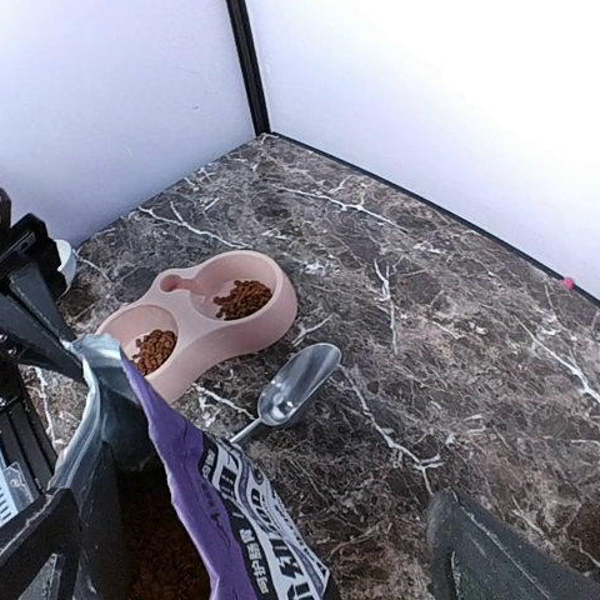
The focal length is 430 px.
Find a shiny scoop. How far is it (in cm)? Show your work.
Location: (295, 381)
Edge pixels: (269, 382), (305, 409)
Size in the image = sqrt((305 - 269)^2 + (409 - 382)^2) = 45 px
Real size: about 5.2 cm
Distance = focal length * real size / size in the image = 430 * 5.2 / 45 = 49.7 cm
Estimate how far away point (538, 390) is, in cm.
44.5
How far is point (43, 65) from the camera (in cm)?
61.6
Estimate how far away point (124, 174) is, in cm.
84.3
